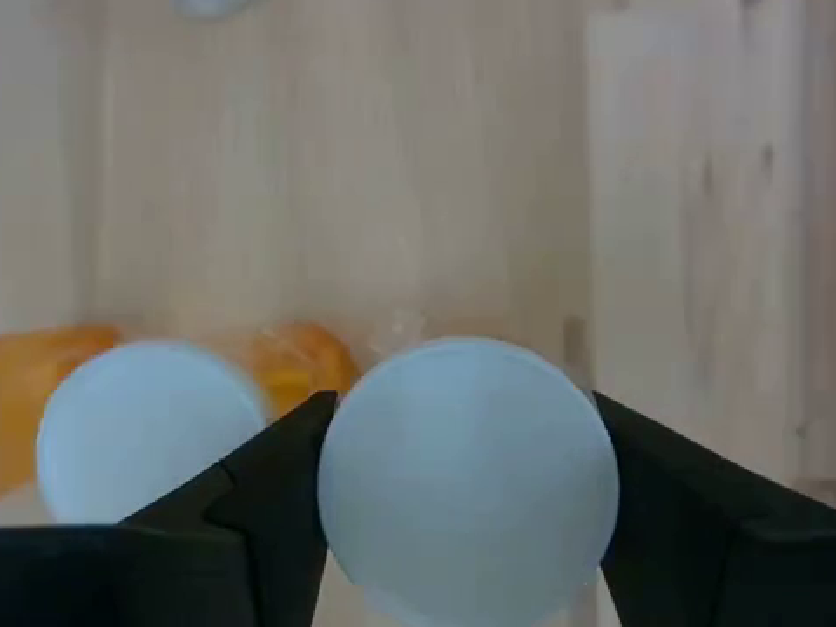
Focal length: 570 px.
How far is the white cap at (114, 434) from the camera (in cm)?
10.5
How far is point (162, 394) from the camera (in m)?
0.105
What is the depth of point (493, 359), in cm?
8.7
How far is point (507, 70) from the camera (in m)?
0.288
